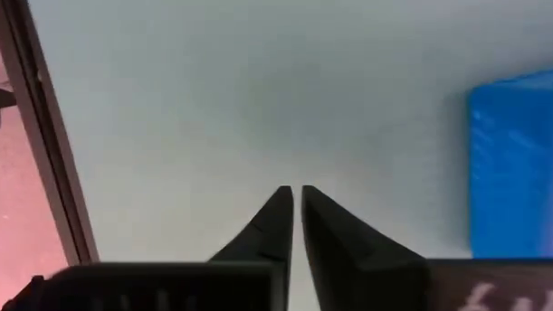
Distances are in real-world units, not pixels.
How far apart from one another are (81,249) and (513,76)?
21.4cm

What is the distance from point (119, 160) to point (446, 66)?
14.6 centimetres

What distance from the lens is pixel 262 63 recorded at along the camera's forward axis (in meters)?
0.119

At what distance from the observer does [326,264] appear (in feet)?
0.245

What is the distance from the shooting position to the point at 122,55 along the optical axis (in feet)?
0.386

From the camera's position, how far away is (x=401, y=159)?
0.432ft

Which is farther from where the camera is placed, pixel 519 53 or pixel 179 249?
pixel 179 249

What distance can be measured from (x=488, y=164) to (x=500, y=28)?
0.180 ft

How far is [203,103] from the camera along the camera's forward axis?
0.124 metres

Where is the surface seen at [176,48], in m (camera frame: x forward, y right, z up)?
(0.117, -0.040, 0.043)

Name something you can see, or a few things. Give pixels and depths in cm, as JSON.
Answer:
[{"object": "black frame rail", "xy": [42, 127], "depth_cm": 12.9}]

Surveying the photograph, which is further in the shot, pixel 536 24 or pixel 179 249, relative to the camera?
pixel 179 249

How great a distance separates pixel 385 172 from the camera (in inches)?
5.26

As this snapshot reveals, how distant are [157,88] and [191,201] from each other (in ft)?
0.175

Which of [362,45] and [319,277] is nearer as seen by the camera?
[319,277]

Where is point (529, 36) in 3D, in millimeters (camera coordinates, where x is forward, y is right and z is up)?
(116, 100, 47)

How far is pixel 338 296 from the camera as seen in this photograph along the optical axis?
0.067m

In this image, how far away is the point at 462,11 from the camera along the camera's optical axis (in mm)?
113
